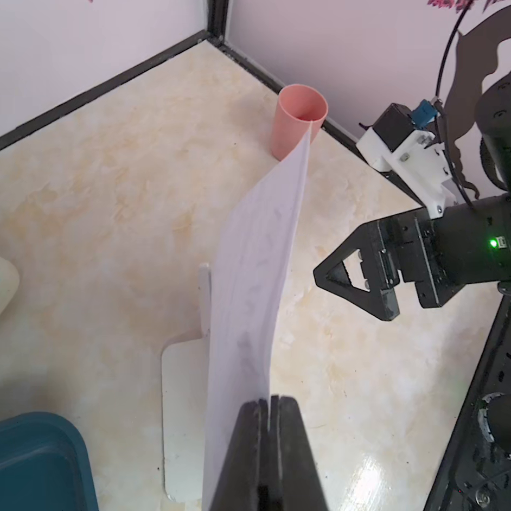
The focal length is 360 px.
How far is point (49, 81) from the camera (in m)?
0.582
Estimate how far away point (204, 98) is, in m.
0.664
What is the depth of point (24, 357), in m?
0.408
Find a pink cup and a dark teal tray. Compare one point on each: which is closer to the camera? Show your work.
Pink cup: at (292, 126), depth: about 54.7 cm
Dark teal tray: at (10, 477), depth: about 35.3 cm
Comparison: 35.3 < 54.7
Answer: dark teal tray
